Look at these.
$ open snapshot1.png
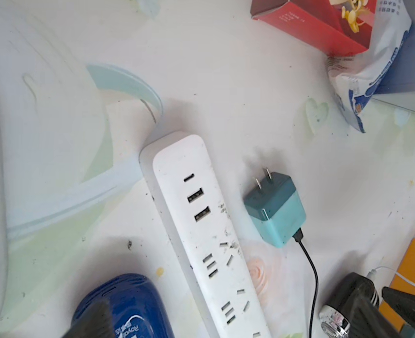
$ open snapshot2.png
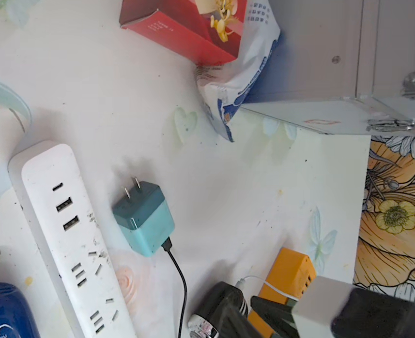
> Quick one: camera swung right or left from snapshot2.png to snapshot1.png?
Left
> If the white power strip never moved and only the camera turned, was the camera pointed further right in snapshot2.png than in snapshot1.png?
Yes
